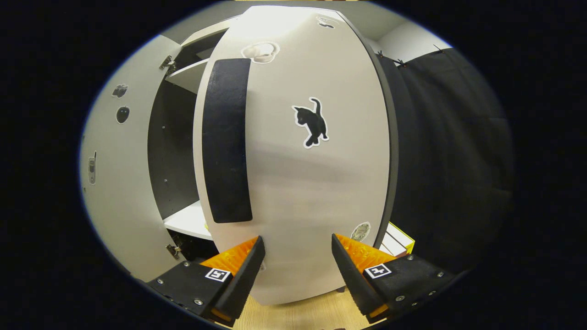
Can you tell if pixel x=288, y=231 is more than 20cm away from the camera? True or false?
false
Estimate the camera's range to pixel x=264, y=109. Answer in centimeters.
It's 12.0cm away.
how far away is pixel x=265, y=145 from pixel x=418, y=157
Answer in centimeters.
My estimate is 78.8cm.
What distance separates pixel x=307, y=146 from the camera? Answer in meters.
Approximately 0.135m.
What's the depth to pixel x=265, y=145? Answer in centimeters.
I'd estimate 12.5cm.
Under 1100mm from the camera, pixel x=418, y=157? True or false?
true
